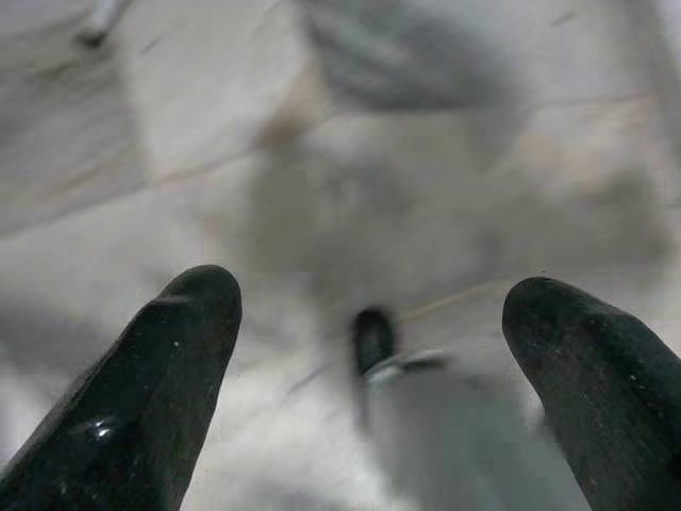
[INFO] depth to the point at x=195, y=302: 0.079 metres
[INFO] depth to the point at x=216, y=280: 0.094 metres
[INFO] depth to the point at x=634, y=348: 0.066 metres
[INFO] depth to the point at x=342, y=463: 0.612 metres
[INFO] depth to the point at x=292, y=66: 0.676 metres
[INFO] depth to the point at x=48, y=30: 0.790 metres
